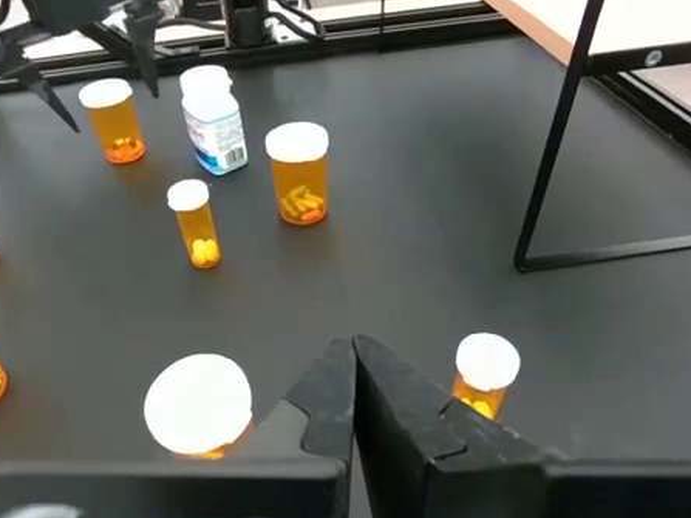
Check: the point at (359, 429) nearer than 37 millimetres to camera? no
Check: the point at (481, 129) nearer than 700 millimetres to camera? yes
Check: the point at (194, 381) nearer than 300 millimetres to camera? yes
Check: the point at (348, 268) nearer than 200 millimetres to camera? no
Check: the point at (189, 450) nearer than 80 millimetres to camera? no
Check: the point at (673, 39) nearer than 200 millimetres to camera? no
